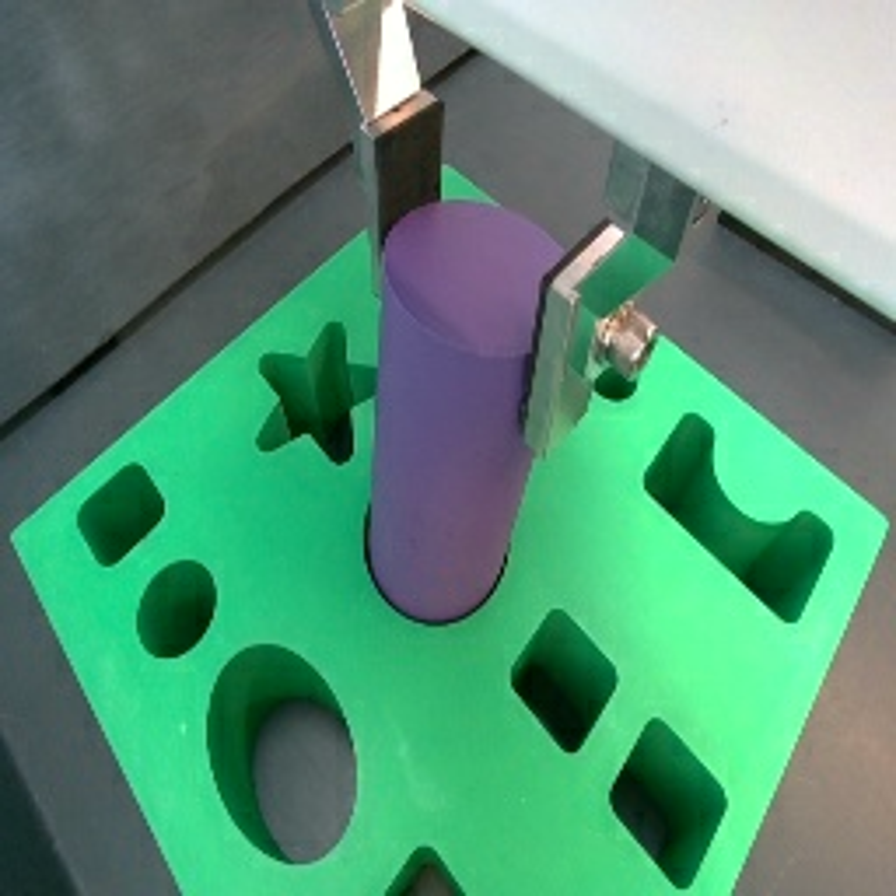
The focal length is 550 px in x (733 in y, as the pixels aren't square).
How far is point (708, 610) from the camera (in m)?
0.185
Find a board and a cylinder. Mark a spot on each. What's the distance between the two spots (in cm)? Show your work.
Board: pixel (208, 526), depth ≈ 19.8 cm
Cylinder: pixel (439, 456), depth ≈ 14.5 cm
Gap across the image ≈ 8.6 cm
Depth gap = 19.8 - 14.5 = 5.3 cm
Straight-line distance = √(gap across the image² + depth gap²) = √(8.6² + 5.3²) = 10.1 cm
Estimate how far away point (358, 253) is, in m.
0.259
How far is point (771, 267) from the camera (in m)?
0.328
